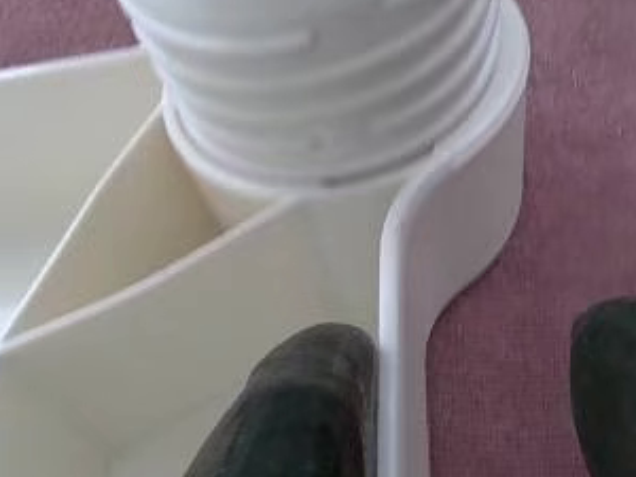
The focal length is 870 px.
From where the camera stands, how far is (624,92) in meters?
0.17

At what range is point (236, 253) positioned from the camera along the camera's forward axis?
140mm

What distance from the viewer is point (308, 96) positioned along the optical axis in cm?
12.3

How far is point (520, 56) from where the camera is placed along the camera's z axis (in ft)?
0.48

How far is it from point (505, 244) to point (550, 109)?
0.04m

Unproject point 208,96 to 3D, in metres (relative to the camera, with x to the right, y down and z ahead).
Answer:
(-0.015, -0.020, 0.128)

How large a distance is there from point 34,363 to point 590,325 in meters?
0.10

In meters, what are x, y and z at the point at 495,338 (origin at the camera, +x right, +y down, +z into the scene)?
(0.031, 0.018, 0.148)

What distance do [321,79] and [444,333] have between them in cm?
5.4

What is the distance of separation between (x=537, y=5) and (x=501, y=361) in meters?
0.09

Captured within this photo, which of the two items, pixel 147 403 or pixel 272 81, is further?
pixel 147 403

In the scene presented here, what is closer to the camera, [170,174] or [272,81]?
[272,81]

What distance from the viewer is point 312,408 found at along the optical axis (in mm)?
72

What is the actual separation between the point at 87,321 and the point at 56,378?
1.3cm

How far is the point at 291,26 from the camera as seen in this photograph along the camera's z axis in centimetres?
11.4

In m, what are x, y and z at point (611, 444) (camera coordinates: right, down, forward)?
(0.029, 0.020, 0.081)

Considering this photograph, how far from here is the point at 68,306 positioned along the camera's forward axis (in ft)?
0.50

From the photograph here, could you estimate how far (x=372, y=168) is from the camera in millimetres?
124

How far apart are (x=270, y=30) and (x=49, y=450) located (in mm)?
79

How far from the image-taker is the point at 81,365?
146 millimetres
